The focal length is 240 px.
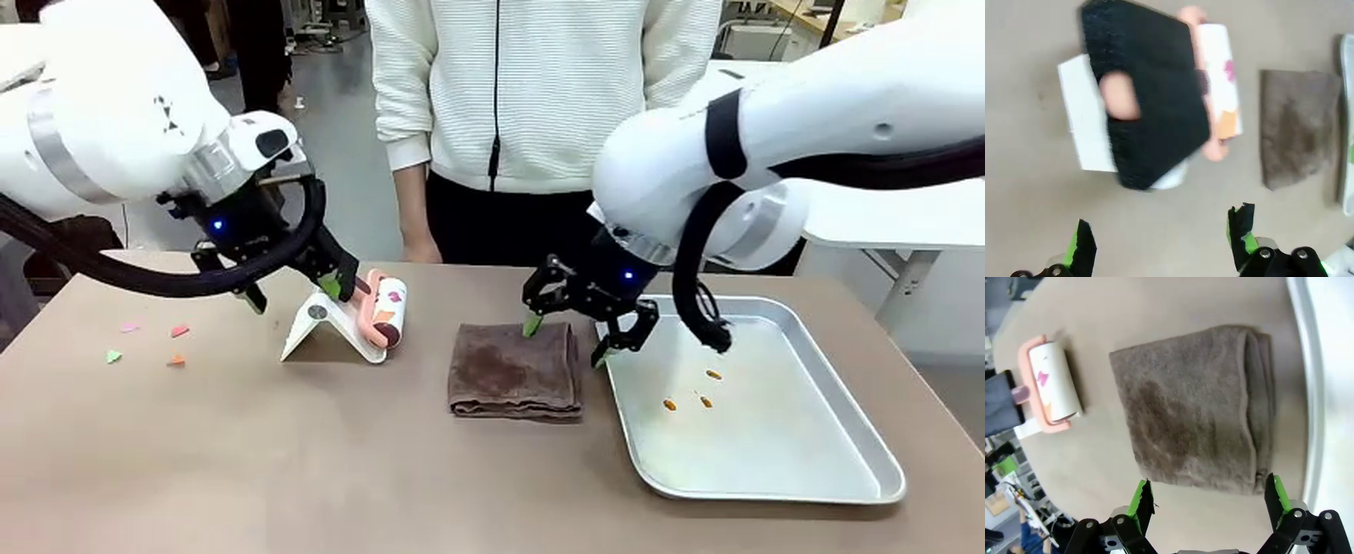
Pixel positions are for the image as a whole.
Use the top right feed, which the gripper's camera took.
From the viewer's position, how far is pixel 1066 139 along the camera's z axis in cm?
21.7

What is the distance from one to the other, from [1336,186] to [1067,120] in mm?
484

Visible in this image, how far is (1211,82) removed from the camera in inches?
7.60

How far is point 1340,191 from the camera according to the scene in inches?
15.86

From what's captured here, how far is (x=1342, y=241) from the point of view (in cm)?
47.3

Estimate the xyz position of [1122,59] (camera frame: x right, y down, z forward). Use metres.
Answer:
(-0.017, -0.029, 0.085)

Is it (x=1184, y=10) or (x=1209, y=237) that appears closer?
(x=1184, y=10)

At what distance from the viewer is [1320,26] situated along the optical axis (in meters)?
0.329

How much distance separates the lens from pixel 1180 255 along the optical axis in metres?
0.283

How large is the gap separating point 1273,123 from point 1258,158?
5.0 cm

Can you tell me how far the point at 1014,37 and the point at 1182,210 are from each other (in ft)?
0.856

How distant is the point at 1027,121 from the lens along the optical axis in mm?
201

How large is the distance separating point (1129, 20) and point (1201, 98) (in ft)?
0.247

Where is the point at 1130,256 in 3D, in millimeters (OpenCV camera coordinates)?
(-46, 138, 258)

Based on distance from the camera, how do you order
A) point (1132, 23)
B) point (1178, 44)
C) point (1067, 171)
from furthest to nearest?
1. point (1067, 171)
2. point (1178, 44)
3. point (1132, 23)

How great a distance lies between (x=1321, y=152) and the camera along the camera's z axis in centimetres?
33.6

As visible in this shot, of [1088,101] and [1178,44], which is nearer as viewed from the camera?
[1178,44]
